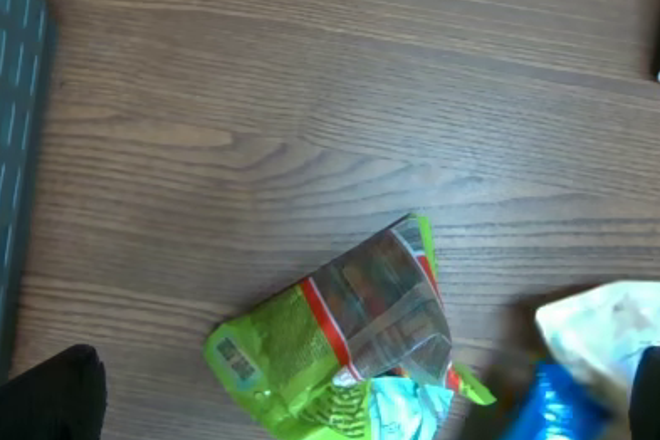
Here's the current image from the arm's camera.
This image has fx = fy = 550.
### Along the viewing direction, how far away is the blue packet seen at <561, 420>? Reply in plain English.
The blue packet seen at <561, 420> sits 332 millimetres from the camera.

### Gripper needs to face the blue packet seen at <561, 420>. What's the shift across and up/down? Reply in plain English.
Centering the claw on the blue packet seen at <561, 420> means moving it 124 millimetres to the right and 204 millimetres down.

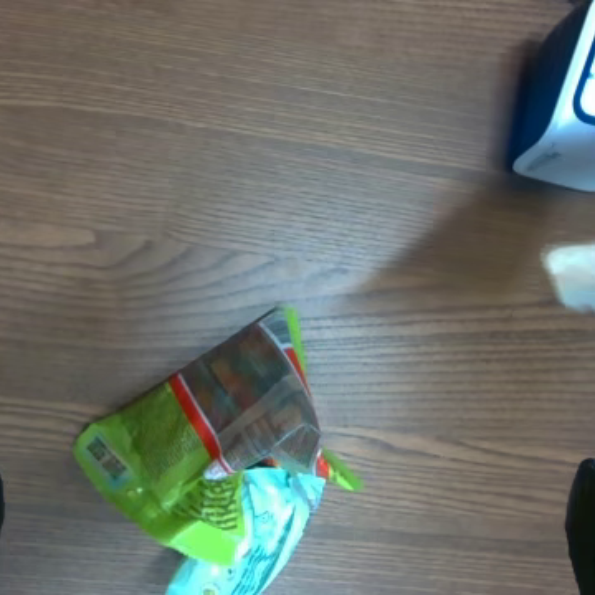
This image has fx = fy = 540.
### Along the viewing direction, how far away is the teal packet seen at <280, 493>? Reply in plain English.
The teal packet seen at <280, 493> sits 342 millimetres from the camera.

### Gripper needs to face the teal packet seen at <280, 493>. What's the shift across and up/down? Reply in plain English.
Centering the claw on the teal packet seen at <280, 493> means moving it 2 millimetres to the right and 189 millimetres down.

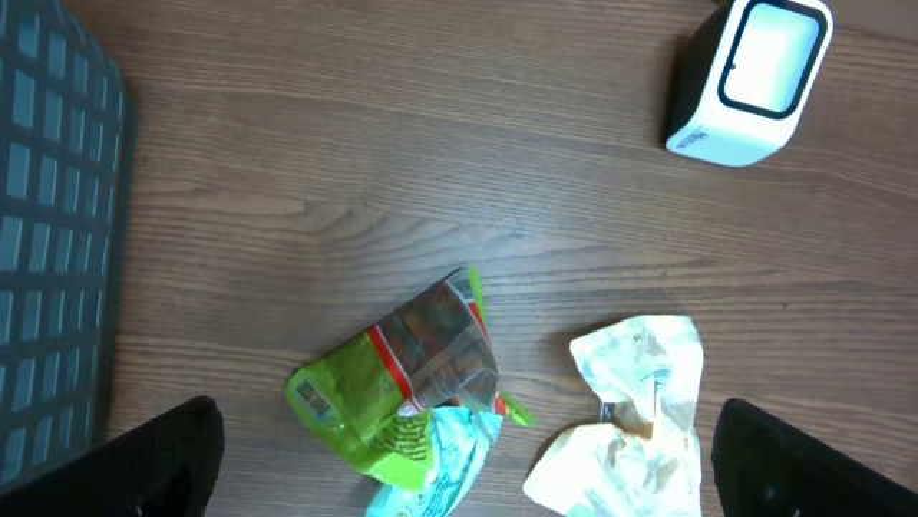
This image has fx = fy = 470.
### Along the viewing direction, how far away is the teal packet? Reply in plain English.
The teal packet sits 342 millimetres from the camera.

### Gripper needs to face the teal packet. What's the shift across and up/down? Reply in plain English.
Centering the claw on the teal packet means moving it 2 millimetres to the right and 190 millimetres down.

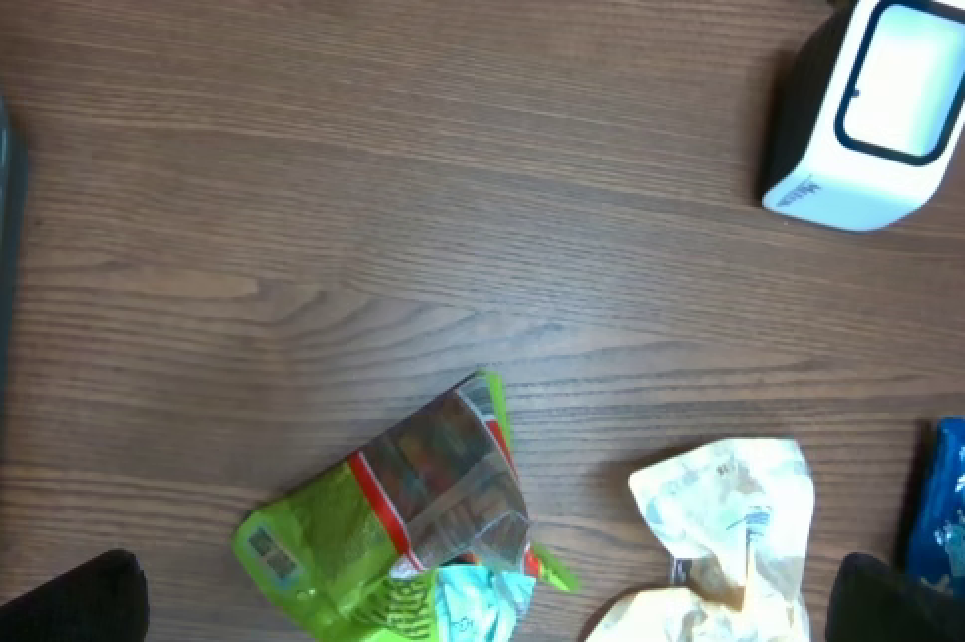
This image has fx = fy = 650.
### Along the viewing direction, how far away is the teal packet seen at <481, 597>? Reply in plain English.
The teal packet seen at <481, 597> sits 342 millimetres from the camera.

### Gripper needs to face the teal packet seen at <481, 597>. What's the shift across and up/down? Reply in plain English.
Centering the claw on the teal packet seen at <481, 597> means moving it 2 millimetres to the right and 190 millimetres down.

